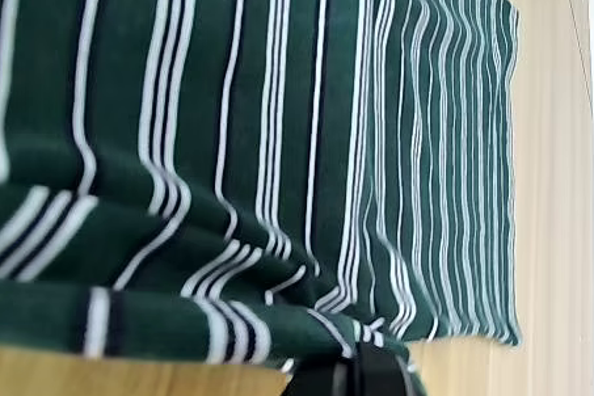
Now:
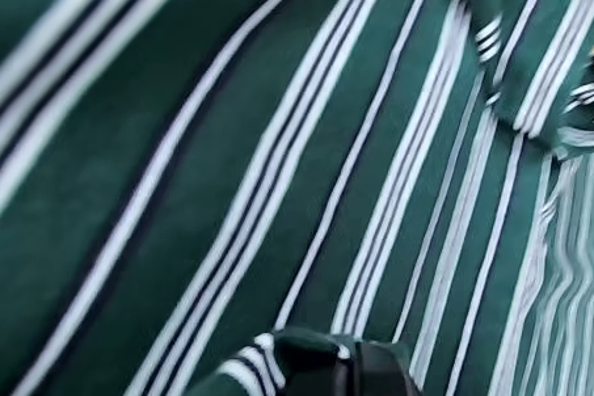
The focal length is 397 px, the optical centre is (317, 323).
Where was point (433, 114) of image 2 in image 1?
out of view
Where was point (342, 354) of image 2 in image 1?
on the gripper
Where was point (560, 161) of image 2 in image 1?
out of view
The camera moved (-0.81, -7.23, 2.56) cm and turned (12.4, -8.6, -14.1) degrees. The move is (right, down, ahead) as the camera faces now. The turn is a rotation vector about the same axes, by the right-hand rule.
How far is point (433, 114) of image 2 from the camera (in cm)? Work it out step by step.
Same point in image 1: out of view, so can't triangulate
Estimated depth: about 16.7 cm
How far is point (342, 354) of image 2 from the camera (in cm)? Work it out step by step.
Same point in image 1: it moves with the camera, so can't triangulate
Estimated depth: about 8.7 cm
